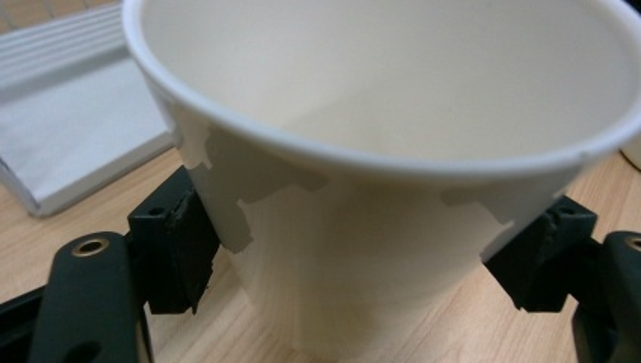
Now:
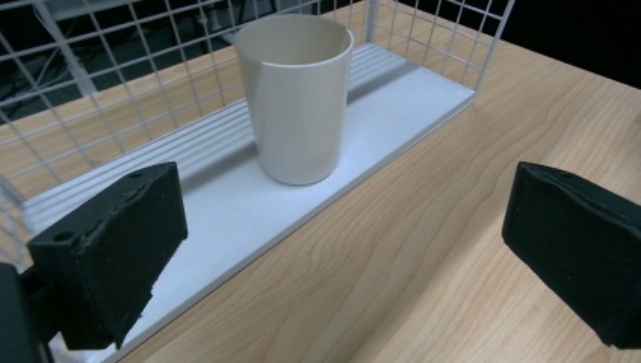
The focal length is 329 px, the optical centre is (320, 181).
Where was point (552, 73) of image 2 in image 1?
out of view
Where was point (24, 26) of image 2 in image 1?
out of view
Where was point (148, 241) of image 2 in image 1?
on the gripper
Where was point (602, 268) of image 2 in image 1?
on the gripper
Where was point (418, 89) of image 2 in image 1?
out of view
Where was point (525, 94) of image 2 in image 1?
out of view
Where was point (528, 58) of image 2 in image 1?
out of view
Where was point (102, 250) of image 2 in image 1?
on the gripper
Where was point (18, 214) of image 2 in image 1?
out of view
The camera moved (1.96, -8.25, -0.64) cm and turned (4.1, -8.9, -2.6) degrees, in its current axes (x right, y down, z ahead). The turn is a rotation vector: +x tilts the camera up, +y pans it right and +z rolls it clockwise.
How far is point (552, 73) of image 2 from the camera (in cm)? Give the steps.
Match in image 1: out of view, so can't triangulate
Depth by eye: about 41.6 cm
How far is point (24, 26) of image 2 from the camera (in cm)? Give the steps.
Match in image 1: out of view, so can't triangulate
Depth by eye: about 170.6 cm
